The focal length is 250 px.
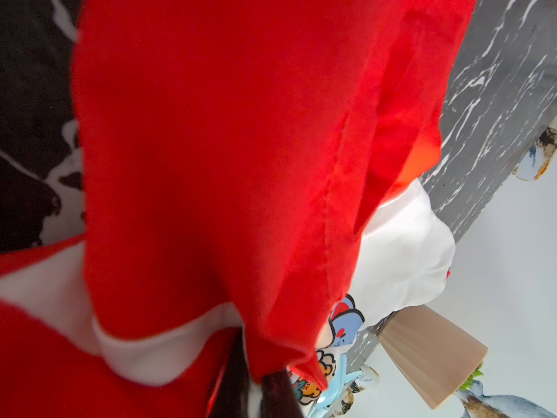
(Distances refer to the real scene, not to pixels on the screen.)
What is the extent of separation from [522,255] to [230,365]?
0.645m

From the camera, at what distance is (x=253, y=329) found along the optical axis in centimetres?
7.6

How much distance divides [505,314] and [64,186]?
711mm

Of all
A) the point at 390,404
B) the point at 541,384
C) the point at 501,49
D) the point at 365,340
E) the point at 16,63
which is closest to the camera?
the point at 16,63

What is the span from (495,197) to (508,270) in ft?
0.442

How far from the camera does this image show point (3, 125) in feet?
0.157

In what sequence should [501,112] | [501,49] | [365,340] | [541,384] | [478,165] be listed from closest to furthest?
1. [501,49]
2. [501,112]
3. [478,165]
4. [365,340]
5. [541,384]

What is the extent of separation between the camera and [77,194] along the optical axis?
0.064 m

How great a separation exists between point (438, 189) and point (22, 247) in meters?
0.299

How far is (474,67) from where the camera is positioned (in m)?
0.168

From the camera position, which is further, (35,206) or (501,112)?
(501,112)

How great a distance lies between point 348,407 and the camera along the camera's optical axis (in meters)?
0.755

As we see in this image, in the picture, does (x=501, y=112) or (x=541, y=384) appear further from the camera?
(x=541, y=384)

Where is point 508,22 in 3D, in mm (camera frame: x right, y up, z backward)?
(140, 108, -164)

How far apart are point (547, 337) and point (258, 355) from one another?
2.182 ft

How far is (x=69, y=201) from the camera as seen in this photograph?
0.209ft

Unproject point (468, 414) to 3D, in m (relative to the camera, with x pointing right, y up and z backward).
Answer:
(0.397, -0.405, -0.577)

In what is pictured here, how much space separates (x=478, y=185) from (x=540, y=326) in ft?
1.110

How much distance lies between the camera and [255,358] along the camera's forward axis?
0.073 m

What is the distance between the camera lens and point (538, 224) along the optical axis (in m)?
0.499

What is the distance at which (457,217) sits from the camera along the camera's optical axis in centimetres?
38.5

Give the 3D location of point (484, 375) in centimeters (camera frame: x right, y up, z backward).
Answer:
(41.5, -31.5, -55.6)

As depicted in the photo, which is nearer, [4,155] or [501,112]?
[4,155]
